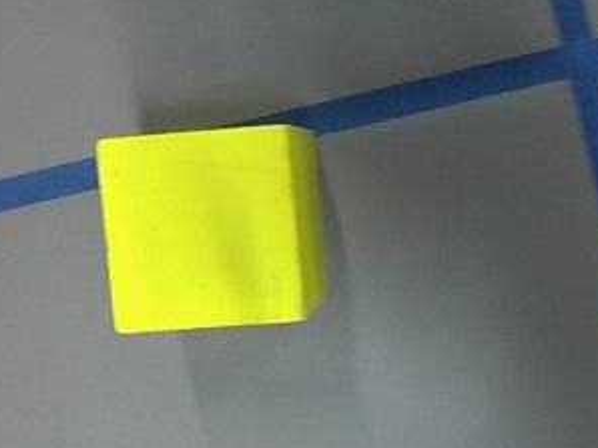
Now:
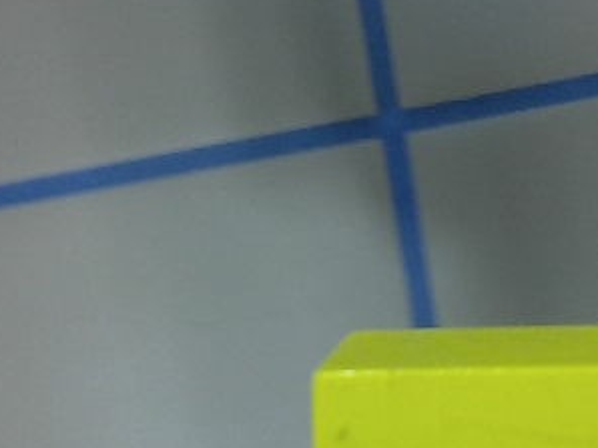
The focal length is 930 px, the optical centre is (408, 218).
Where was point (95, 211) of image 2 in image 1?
hidden
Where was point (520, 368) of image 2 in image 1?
moved
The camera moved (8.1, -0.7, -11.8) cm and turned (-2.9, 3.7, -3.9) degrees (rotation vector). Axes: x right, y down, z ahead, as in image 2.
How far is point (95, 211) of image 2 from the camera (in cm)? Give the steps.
In image 1: hidden, so can't triangulate
Depth by eye ≈ 39.7 cm
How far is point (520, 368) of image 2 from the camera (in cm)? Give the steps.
In image 1: it moved, so can't triangulate
Depth by eye ≈ 12.4 cm
